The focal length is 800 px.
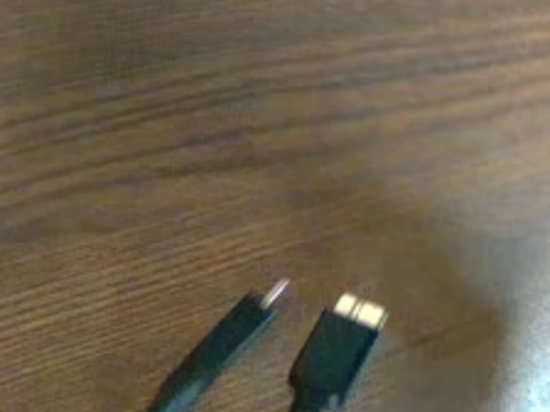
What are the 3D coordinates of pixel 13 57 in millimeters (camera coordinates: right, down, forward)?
(-74, -42, 223)

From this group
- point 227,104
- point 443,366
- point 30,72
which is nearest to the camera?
point 30,72

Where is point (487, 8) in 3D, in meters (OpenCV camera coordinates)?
(0.082, -0.076, 0.310)

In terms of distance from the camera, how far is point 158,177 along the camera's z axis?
0.780 feet

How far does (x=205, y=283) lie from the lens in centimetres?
24.0

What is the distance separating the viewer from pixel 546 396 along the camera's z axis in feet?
0.968

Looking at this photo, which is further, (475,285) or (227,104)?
(475,285)

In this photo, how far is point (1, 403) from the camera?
8.19 inches

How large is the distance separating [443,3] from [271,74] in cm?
8.2

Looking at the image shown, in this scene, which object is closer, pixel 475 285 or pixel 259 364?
pixel 259 364

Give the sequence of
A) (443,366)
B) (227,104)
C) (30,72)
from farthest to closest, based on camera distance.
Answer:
(443,366) → (227,104) → (30,72)

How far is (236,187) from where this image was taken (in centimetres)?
24.9

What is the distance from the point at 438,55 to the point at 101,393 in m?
0.170

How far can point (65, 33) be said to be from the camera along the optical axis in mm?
232

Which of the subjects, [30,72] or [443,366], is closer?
[30,72]

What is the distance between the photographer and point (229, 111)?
25.2 cm

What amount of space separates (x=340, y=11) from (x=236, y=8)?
0.040 m

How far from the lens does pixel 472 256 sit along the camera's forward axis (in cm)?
28.9

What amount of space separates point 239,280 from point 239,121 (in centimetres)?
5.0

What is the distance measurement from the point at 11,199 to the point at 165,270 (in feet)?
0.159

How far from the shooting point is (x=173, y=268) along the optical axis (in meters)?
0.236

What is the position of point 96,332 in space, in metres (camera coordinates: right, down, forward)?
(-0.050, 0.036, 0.223)

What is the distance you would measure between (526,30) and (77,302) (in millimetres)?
207
